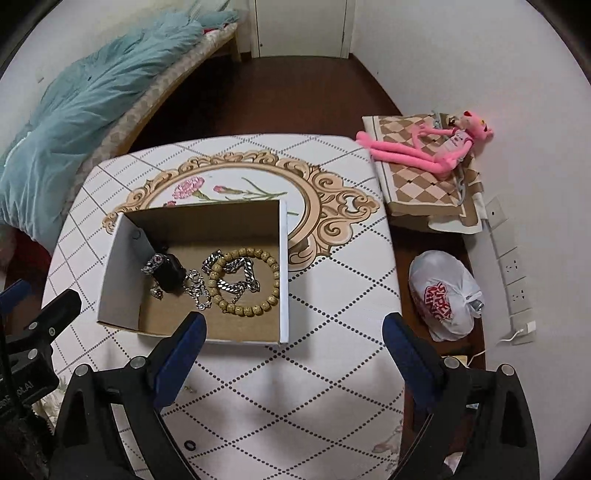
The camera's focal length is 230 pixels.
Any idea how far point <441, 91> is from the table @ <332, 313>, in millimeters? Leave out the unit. 1006
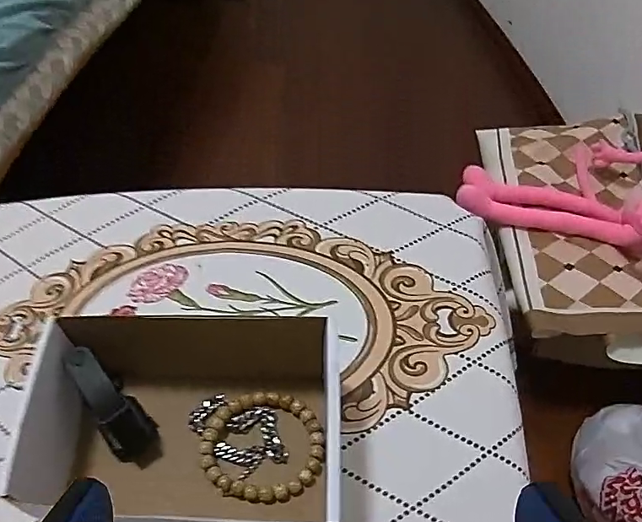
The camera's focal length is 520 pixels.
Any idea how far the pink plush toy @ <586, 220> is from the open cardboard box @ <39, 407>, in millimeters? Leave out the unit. 787
